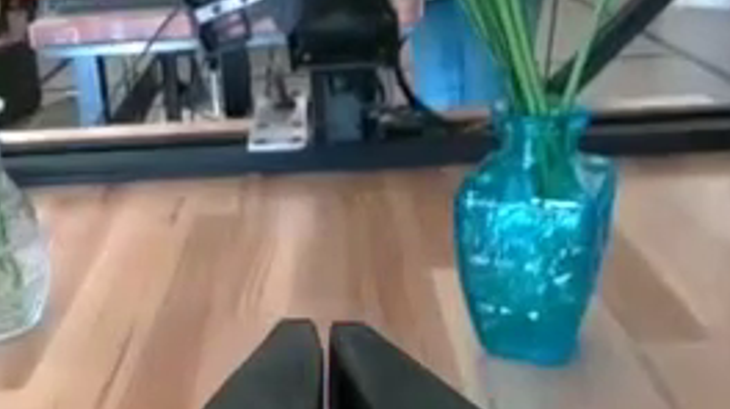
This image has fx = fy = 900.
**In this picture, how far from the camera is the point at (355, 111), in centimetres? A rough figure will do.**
Close to 76 cm.

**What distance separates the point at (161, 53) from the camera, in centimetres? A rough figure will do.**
I'd say 183 cm.

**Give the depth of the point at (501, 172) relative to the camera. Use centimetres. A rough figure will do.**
Somewhere near 45 cm.

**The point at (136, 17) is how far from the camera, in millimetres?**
It's 1816 mm away.

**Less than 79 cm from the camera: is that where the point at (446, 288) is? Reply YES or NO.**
YES

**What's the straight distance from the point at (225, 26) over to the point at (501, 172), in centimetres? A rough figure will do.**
About 25 cm, straight-line.

